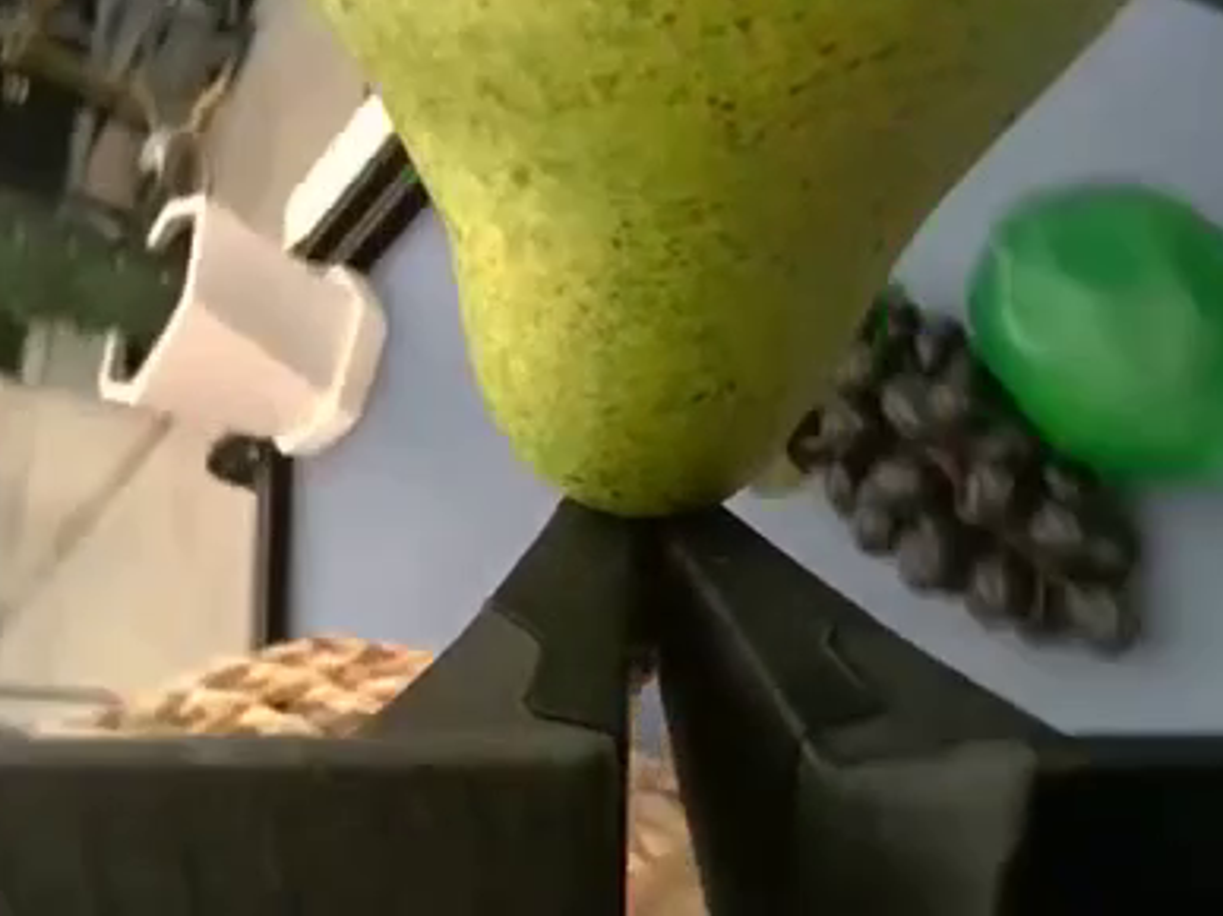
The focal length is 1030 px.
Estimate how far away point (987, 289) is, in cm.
28.3
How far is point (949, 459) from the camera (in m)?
0.289
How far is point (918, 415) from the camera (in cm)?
30.0
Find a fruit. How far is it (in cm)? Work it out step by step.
Location: (1120, 304)
Edges: (1126, 187), (1126, 475)
Size in pixels = 475 - 187 = 288 px
Actual size ≈ 7.3 cm
Depth = focal length × actual size / size in pixels = 1030 × 7.3 / 288 = 26.1 cm
